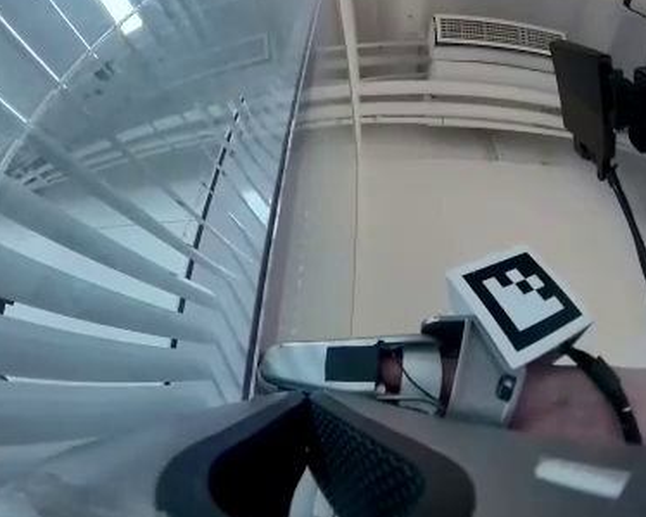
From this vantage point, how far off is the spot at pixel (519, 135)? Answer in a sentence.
The photo places the spot at pixel (519, 135) at a depth of 77 in.

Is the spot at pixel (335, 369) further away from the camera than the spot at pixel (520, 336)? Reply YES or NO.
YES

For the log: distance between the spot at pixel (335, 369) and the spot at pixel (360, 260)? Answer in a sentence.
The real-world distance between the spot at pixel (335, 369) and the spot at pixel (360, 260) is approximately 58 in.

